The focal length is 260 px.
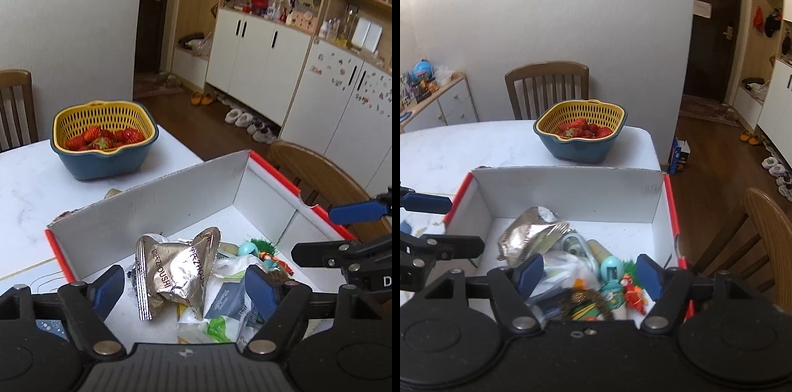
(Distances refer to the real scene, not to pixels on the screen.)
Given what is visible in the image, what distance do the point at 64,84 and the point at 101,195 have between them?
0.924 meters

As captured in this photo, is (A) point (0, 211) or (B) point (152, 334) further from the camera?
(A) point (0, 211)

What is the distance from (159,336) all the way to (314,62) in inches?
77.08

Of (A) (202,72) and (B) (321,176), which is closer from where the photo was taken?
(B) (321,176)

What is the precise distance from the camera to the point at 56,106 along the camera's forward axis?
1074mm

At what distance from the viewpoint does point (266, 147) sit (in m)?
2.120

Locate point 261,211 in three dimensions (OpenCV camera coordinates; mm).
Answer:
(98, 22, 389)

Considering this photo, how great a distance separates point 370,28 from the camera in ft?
4.369

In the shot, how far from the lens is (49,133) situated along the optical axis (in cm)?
112.7

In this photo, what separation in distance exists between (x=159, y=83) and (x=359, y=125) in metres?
2.128

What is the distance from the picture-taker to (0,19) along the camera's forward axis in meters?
0.637

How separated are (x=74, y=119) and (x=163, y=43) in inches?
112.83

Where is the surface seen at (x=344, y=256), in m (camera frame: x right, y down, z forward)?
(0.094, 0.037, 0.146)

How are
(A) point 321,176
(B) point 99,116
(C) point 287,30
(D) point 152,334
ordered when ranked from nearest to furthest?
1. (D) point 152,334
2. (B) point 99,116
3. (A) point 321,176
4. (C) point 287,30

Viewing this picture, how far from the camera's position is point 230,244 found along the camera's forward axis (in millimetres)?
355

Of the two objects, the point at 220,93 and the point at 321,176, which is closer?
the point at 321,176

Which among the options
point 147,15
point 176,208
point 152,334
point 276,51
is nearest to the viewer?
point 152,334

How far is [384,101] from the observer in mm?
1283

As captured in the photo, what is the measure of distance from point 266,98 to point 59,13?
171.4 cm

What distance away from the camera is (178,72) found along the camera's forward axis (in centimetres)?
287.5

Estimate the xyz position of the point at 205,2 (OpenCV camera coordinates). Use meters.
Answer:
(0.130, -2.226, 2.442)

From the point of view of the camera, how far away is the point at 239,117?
228.6 cm

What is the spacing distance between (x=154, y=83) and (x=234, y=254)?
9.181ft
